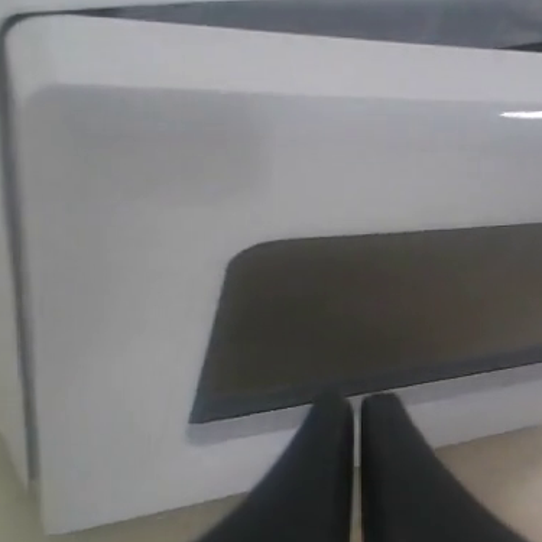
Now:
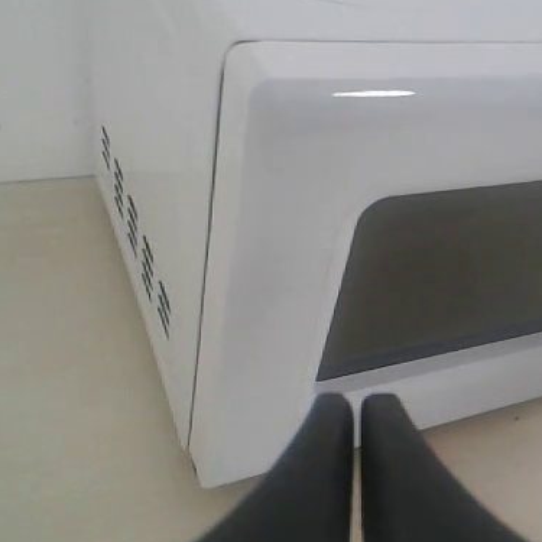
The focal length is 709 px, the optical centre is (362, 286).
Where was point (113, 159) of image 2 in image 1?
out of view
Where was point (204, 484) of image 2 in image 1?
[49, 531]
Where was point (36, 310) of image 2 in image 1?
out of view
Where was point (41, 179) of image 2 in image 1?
out of view
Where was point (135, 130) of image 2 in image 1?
out of view
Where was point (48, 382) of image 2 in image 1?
out of view
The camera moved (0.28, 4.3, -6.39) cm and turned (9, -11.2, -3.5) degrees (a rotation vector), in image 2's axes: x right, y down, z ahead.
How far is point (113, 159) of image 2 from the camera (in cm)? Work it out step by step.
Same point in image 1: out of view, so can't triangulate
Depth ≈ 47.7 cm
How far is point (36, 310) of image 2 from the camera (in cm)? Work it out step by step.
Same point in image 1: out of view, so can't triangulate
Depth ≈ 47.8 cm
